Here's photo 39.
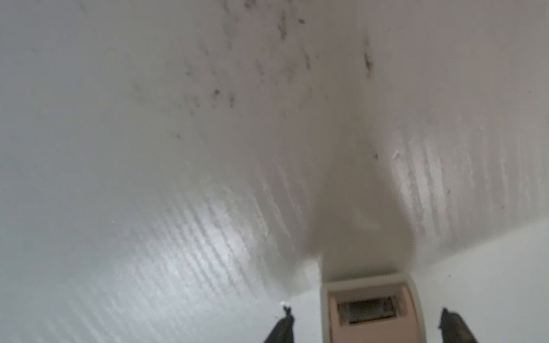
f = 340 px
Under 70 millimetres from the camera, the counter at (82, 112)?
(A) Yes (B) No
B
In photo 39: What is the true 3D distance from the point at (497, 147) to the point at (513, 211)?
24 millimetres
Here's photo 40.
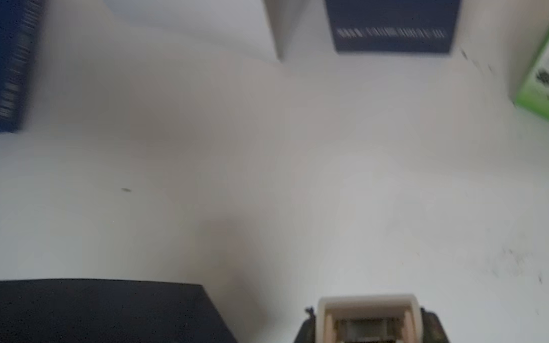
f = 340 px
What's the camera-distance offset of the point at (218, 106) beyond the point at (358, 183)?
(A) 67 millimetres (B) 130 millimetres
A
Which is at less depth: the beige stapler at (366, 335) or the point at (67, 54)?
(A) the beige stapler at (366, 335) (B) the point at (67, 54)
A
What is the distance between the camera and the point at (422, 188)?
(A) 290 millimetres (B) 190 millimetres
A
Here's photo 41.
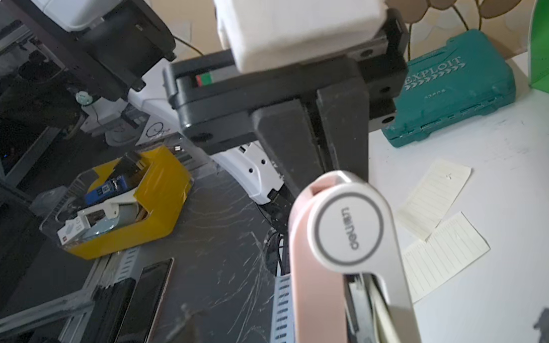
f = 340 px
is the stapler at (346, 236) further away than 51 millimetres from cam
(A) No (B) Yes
B
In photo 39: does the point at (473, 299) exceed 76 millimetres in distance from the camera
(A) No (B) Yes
B
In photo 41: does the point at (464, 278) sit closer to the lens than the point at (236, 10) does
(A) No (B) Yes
A
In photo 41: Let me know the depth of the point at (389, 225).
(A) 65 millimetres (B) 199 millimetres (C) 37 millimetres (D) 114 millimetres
D
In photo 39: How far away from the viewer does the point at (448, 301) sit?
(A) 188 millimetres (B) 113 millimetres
B
